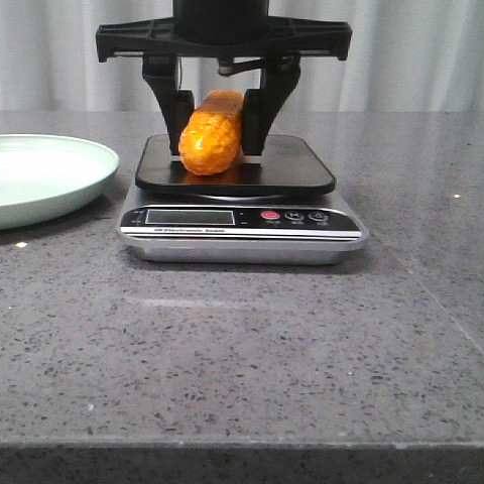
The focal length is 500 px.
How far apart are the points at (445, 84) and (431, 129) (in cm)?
6.8
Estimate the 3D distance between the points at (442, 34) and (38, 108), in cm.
62.2
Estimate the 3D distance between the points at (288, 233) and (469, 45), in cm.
63.7
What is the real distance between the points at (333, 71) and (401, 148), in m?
0.182
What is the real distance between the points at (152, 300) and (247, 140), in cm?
14.5
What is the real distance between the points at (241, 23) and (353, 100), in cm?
52.5
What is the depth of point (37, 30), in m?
0.766
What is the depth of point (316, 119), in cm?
83.1
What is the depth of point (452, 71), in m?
0.736
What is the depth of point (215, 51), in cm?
30.1
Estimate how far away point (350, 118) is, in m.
0.765
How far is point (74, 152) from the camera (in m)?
0.466
